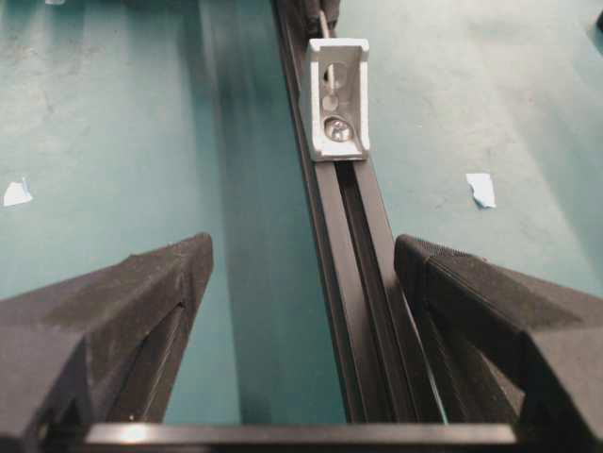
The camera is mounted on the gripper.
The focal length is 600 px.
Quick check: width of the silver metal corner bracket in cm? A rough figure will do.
Roughly 2 centimetres

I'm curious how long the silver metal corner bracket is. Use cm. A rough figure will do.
Roughly 4 centimetres

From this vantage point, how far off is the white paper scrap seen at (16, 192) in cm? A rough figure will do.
Roughly 21 centimetres

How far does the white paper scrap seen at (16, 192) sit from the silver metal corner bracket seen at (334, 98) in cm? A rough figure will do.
Roughly 12 centimetres

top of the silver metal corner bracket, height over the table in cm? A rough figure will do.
Roughly 6 centimetres

